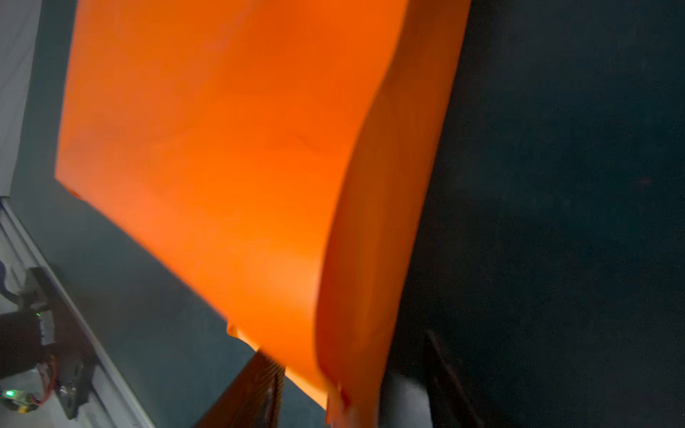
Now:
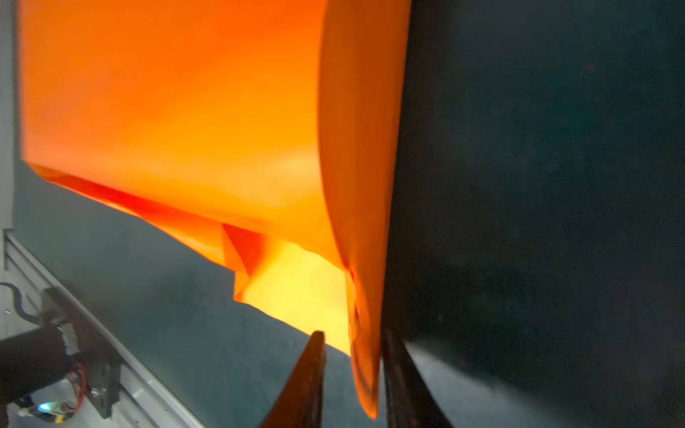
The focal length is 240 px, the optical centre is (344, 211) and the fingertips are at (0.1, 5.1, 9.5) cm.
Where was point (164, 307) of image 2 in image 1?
[150, 316]
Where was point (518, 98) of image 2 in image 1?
[562, 194]
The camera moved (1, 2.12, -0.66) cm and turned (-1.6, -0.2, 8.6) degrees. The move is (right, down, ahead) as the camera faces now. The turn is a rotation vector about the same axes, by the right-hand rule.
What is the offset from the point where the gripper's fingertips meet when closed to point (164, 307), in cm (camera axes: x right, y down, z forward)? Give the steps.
Same point in image 1: (150, 316)
Lens distortion: small
Without the rotation = (150, 316) rotated by (1.6, 0.2, -8.6) degrees = (171, 335)
Shift in y = 335 - 307 = 28 px
Pixels from centre = 335 - 211 = 124 px
Depth = (focal length × move down - pixels from centre × move ahead) / shift = (240 × 2.12 - 124 × (-0.66)) / 28 = (508.8 - (-81.84)) / 28 = 590.64 / 28 = 21.1 cm
Right of the camera ≈ -15.9 cm
Down from the camera ≈ 7.9 cm
Offset = (right, down, depth) - fingertips = (-15.9, 7.9, 21.1) - (0.1, 5.1, 9.5) = (-16.0, 2.8, 11.6) cm
Between the fingers? no
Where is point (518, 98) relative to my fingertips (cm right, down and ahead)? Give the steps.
Same point in image 1: (562, 194)
Lens distortion: small, but non-square pixels can throw off triangulation
Depth ≈ 9.4 cm
Right of the camera ≈ 6.8 cm
Down from the camera ≈ -4.1 cm
Offset = (right, down, depth) - fingertips = (6.8, -4.1, 9.4) - (0.1, 5.1, 9.5) = (6.7, -9.2, -0.1) cm
Between the fingers? no
